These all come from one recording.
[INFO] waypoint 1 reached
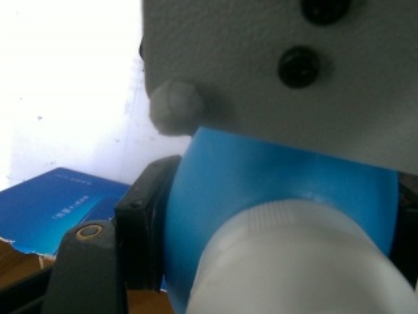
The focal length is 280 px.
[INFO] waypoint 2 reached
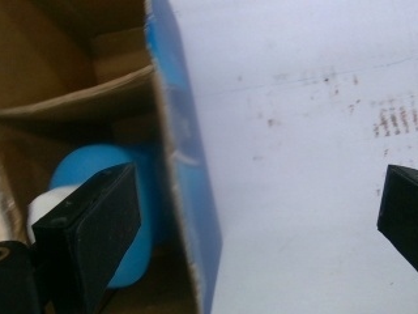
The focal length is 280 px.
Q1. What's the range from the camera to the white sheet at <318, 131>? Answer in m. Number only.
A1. 0.304

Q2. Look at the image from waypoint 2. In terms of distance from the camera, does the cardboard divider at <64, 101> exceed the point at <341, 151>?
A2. no

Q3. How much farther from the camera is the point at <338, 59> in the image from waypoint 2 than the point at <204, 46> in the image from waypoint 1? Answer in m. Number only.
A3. 0.256

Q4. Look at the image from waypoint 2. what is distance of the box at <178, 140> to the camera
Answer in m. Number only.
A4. 0.168

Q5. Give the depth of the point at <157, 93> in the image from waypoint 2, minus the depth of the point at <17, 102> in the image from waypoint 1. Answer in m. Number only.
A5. -0.221

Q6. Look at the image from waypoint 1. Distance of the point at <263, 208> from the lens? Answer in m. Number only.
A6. 0.062

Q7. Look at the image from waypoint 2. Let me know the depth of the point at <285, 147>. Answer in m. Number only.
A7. 0.308

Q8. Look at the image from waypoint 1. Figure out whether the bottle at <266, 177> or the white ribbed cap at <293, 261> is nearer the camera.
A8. white ribbed cap

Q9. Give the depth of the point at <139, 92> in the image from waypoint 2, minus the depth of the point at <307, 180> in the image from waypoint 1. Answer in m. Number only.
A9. 0.117

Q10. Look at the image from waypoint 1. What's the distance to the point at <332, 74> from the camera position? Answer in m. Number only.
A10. 0.041

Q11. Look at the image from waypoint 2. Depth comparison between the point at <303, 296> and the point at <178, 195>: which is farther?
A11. point at <303, 296>

